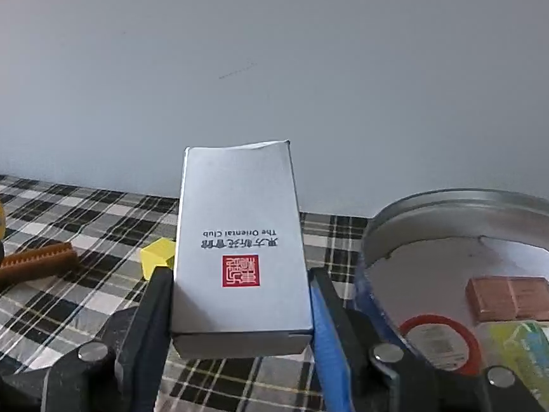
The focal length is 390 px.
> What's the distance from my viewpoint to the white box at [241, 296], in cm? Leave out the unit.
10.7
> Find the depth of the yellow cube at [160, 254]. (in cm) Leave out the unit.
28.0
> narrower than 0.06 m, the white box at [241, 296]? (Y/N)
Y
